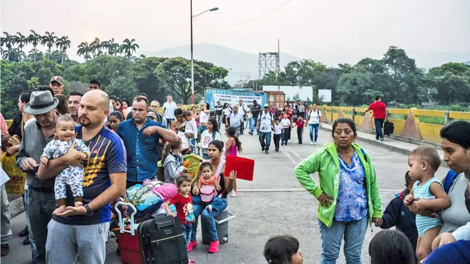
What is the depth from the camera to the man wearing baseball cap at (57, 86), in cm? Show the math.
Opposite edges: (56, 75), (56, 95)
Physical size across the line of sight ≈ 32.3 cm
Size in the image = 95 - 75 = 20 px
Focal length ≈ 430 px
Depth = focal length × physical size / size in the image = 430 × 32.3 / 20 = 694.4 cm
